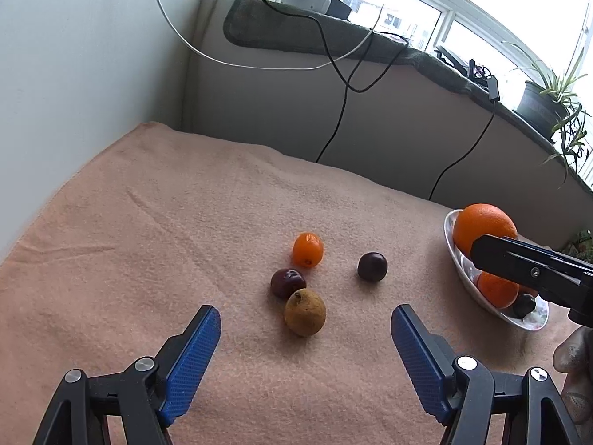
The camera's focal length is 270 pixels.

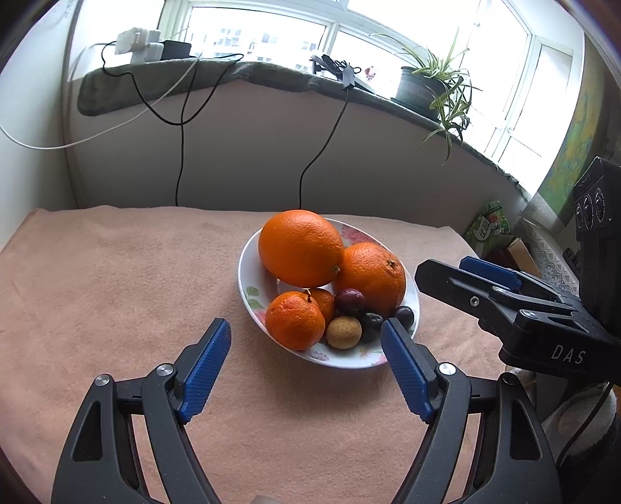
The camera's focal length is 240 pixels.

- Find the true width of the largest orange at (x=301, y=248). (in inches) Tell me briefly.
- The largest orange at (x=301, y=248): about 2.8 inches.
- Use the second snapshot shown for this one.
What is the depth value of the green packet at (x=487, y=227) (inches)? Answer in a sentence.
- It's 26.2 inches away.
